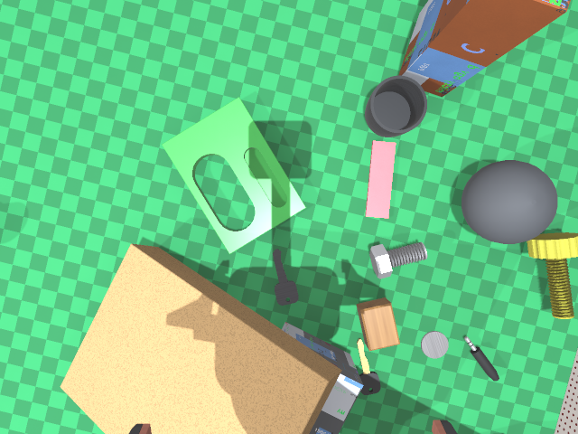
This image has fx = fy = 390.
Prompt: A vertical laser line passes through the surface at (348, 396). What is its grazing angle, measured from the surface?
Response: 90 deg.

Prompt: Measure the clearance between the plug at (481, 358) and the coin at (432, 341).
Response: 1.4 centimeters.

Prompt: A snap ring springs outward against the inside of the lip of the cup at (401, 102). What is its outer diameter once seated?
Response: 4.0 centimeters.

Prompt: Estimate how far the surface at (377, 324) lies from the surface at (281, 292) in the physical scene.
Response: 8.6 centimeters.

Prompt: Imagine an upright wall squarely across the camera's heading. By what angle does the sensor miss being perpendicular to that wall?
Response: 2 deg.

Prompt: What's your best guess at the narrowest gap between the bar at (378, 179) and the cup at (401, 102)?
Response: 0.4 centimeters.

